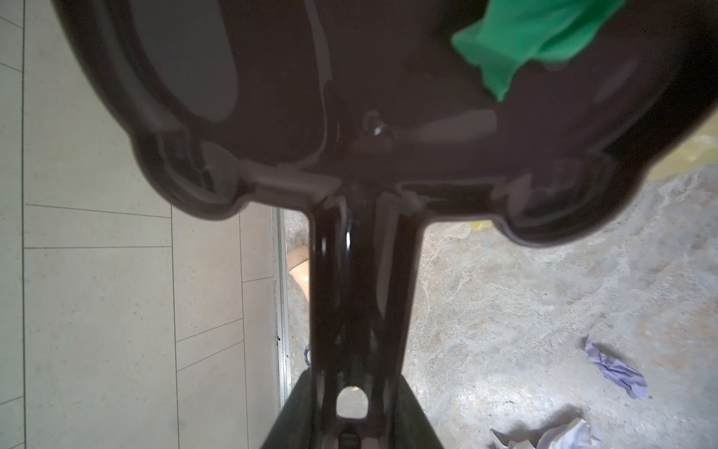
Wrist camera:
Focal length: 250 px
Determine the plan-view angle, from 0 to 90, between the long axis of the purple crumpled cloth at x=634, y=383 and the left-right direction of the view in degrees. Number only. 36
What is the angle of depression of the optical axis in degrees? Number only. 72
